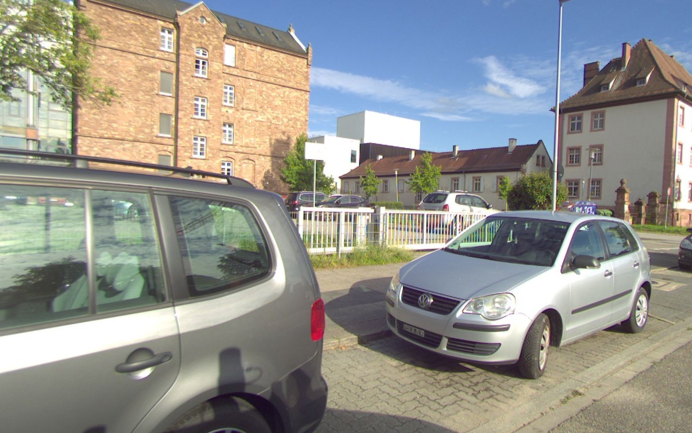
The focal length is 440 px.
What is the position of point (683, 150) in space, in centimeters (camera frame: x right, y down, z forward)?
(3123, -587, 3904)

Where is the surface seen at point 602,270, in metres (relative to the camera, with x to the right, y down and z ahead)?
(2.69, 0.54, 4.47)

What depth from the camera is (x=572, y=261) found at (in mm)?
4158

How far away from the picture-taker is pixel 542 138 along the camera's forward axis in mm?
50904

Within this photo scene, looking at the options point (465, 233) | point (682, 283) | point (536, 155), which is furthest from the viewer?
point (536, 155)

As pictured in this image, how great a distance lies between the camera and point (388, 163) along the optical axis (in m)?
71.8

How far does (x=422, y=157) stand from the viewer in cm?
5533

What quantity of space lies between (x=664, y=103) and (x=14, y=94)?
153 feet

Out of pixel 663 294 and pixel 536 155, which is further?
pixel 536 155

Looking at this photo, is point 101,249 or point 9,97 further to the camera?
point 9,97

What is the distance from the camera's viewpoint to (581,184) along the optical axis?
145ft

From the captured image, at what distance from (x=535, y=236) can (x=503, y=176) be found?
159ft

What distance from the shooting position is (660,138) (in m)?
38.3

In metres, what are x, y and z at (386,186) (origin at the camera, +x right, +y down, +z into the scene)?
(6.58, -4.64, 69.94)

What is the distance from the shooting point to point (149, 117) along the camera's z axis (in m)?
41.3

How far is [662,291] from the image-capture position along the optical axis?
25.0ft

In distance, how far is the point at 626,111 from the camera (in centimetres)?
4061

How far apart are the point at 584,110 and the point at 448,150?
21372 mm

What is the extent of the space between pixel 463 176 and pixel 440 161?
6.13 m

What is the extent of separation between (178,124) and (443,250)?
138ft

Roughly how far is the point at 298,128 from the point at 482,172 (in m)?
23.3

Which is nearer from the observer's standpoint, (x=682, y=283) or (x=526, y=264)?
(x=526, y=264)

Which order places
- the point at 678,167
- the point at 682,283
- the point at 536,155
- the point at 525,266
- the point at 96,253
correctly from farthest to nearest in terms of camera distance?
1. the point at 536,155
2. the point at 678,167
3. the point at 682,283
4. the point at 525,266
5. the point at 96,253
